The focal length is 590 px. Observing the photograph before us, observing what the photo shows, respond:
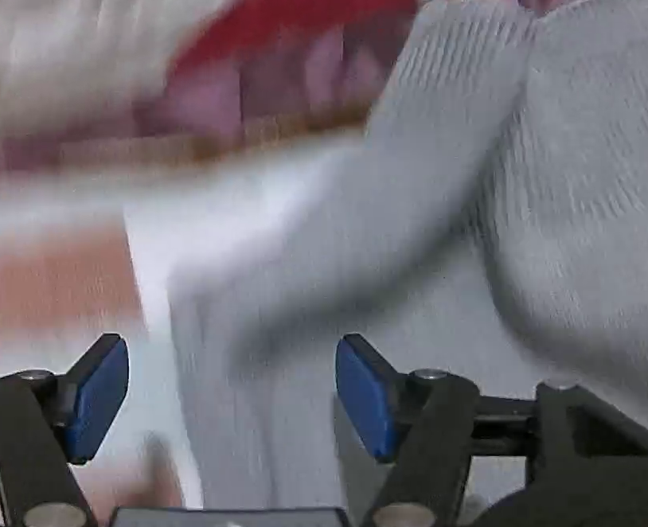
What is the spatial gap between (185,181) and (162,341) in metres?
0.099

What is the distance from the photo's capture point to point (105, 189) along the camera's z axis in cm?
28.2

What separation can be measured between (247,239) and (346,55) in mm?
126

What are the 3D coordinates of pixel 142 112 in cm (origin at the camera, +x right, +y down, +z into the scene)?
(-9.5, -8.0, 29.7)

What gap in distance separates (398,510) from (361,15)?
0.289 meters

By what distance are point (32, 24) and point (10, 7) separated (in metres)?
0.014

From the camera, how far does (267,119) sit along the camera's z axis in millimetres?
329

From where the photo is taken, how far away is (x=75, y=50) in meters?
0.261

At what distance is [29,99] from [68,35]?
41 mm

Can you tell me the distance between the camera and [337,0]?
294 millimetres

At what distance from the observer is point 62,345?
8.54 inches

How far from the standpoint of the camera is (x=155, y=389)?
210mm

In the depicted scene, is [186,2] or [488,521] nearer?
[488,521]

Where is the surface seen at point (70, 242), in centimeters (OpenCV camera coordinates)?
(-11.5, -0.9, 25.6)

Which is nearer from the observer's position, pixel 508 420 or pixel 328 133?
pixel 508 420

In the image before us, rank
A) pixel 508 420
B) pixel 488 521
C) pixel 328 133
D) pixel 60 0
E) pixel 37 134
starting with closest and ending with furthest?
1. pixel 488 521
2. pixel 508 420
3. pixel 60 0
4. pixel 37 134
5. pixel 328 133

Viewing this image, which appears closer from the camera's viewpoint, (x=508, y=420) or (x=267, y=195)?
(x=508, y=420)

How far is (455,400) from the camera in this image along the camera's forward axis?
0.318 feet

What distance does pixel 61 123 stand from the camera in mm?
285

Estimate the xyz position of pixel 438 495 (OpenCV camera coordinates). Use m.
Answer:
(0.015, 0.029, 0.069)

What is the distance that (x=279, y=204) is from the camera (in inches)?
11.31

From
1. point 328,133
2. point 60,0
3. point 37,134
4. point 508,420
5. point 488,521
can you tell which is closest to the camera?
point 488,521

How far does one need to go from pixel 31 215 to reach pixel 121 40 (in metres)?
0.098
